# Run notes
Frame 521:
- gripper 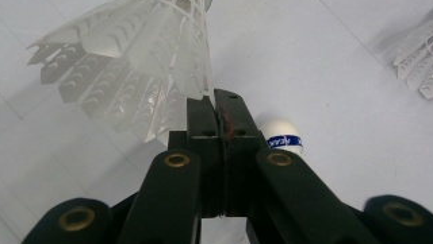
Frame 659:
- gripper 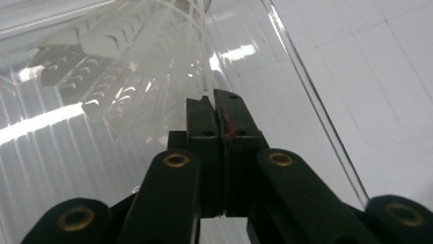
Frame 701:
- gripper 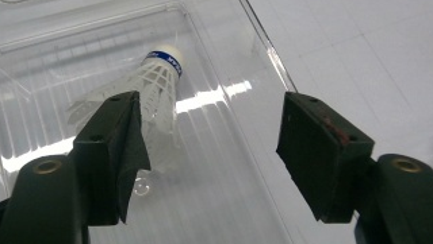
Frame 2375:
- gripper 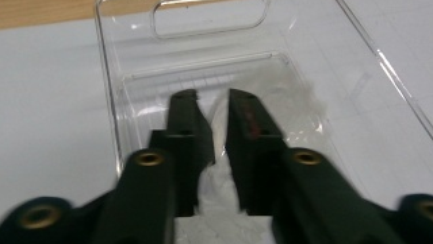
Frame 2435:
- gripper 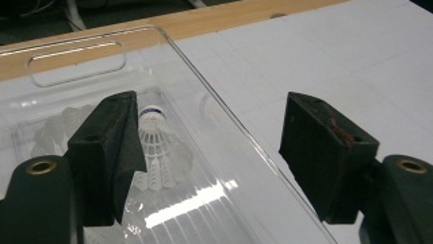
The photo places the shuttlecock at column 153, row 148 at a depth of 26.4 centimeters.
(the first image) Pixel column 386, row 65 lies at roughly 22.7 centimeters from the camera.
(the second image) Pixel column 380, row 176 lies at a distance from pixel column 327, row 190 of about 15.1 centimeters.
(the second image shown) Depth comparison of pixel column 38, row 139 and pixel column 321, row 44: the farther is pixel column 321, row 44.
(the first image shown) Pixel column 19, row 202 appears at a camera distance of 15.5 centimeters.
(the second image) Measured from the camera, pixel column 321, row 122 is 19.6 centimeters away.
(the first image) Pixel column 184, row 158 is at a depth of 8.0 centimeters.
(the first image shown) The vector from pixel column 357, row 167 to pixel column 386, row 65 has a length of 8.2 centimeters.
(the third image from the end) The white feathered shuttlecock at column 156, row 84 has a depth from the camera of 17.1 centimeters.
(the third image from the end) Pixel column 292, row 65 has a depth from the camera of 22.8 centimeters.
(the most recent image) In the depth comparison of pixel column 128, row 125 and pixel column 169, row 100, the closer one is pixel column 128, row 125.
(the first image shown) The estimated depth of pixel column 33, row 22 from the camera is 17.8 centimeters.
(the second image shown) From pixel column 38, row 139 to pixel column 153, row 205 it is 13.7 centimeters.
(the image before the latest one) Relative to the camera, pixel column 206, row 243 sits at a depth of 17.8 centimeters.
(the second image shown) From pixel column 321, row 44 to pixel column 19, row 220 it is 21.8 centimeters.
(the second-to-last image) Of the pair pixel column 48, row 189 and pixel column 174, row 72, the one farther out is pixel column 174, row 72.
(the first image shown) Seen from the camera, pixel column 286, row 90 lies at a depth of 20.5 centimeters.
